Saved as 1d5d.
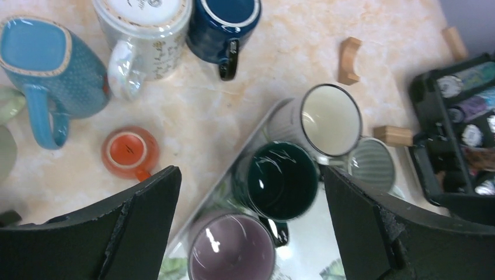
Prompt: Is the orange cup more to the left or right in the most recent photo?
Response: left

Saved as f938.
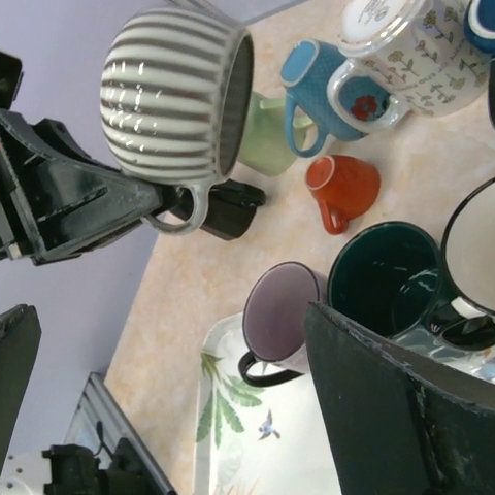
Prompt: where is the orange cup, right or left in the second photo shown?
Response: right

